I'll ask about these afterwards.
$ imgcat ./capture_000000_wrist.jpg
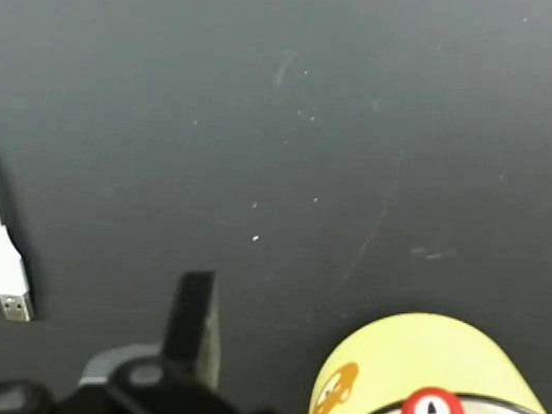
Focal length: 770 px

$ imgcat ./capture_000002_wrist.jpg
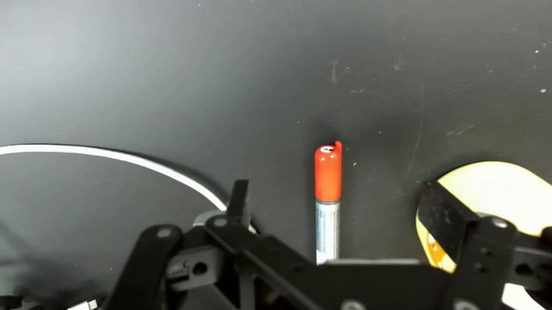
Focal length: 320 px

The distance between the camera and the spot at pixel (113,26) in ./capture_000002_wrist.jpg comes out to 0.195 m.
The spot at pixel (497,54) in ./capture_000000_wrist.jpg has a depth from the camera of 0.286 m.
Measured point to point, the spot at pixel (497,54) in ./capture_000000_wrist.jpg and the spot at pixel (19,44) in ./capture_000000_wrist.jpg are 0.181 m apart.
